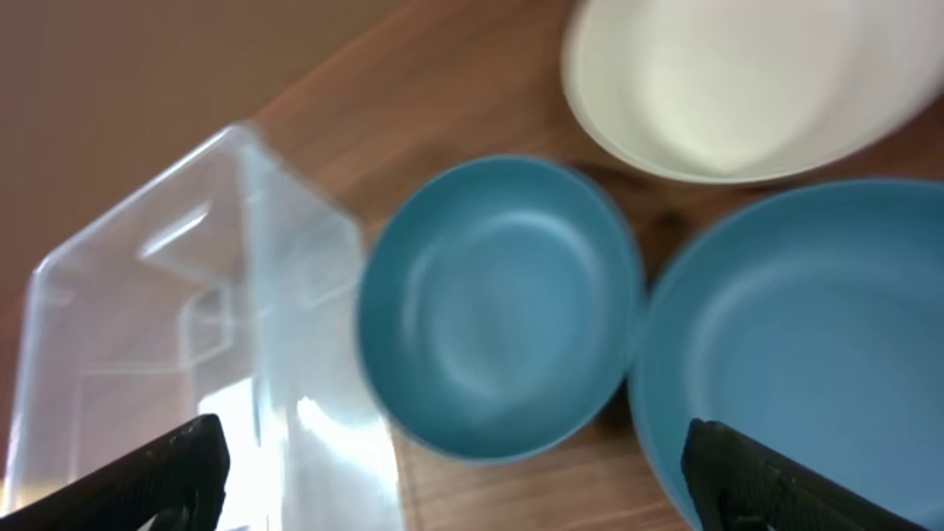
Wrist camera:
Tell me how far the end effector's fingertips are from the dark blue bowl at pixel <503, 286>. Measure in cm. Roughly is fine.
26
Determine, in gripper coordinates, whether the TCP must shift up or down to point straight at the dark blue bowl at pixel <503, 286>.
down
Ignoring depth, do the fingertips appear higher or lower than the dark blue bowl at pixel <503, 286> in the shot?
lower
